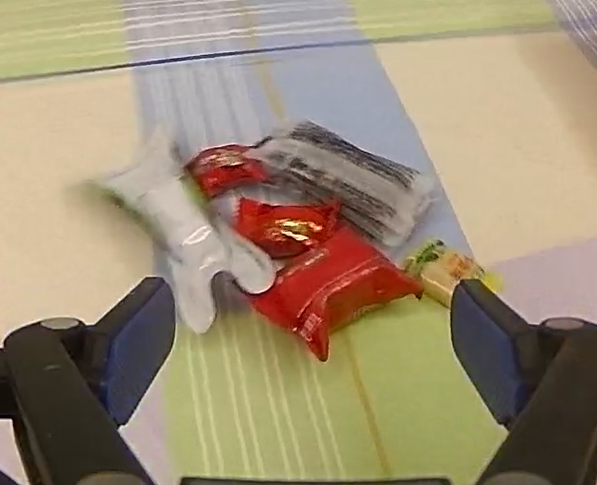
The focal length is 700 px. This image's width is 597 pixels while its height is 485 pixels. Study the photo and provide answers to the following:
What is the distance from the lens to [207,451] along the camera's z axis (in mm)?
263

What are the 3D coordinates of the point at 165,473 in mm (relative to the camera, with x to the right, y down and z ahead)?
(-51, 90, 256)

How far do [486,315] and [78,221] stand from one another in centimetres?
25.0

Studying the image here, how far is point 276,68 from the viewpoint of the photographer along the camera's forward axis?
1.330 ft

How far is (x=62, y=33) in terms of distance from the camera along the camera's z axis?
16.15 inches

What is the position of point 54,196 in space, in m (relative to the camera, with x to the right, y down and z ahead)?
(-0.122, -0.020, 0.333)

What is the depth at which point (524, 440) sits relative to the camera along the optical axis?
0.238 ft

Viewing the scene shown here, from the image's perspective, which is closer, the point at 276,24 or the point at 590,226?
the point at 590,226

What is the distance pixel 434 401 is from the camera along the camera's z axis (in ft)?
0.93

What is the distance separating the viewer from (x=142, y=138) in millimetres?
362

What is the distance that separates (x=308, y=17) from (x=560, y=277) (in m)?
0.23

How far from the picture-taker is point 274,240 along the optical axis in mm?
309

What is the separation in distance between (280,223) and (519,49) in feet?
0.76

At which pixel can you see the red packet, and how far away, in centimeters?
[336,288], 27.8 centimeters

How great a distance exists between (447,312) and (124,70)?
232mm

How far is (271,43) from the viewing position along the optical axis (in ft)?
1.37

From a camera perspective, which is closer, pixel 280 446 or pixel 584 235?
pixel 280 446

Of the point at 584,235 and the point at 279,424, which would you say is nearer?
the point at 279,424
